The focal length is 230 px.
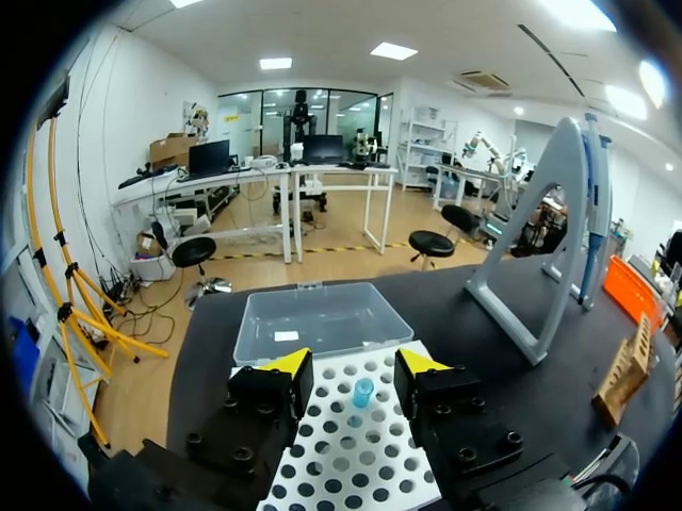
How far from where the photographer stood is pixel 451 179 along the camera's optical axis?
12.354ft

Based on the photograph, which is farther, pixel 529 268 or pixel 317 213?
pixel 317 213

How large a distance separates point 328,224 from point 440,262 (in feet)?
4.22

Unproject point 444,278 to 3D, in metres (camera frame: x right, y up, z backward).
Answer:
(0.146, -0.019, -0.336)

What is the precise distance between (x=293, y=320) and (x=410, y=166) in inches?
180.11

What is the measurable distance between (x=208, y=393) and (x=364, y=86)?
20.134ft

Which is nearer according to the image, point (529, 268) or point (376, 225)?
point (529, 268)

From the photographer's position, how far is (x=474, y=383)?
68 millimetres

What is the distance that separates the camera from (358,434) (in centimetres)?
9.0

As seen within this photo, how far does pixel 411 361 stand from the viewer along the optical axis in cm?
9.2

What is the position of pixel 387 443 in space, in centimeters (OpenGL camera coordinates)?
(1.7, -8.8, -8.7)

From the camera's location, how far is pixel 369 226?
2.52 metres

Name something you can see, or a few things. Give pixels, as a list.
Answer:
- white tip box [351,468]

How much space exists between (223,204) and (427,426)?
3692mm

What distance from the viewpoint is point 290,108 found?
13.958 ft

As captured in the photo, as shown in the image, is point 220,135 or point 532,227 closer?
point 532,227

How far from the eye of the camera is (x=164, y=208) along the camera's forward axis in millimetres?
1823

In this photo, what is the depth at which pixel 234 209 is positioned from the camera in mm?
2900
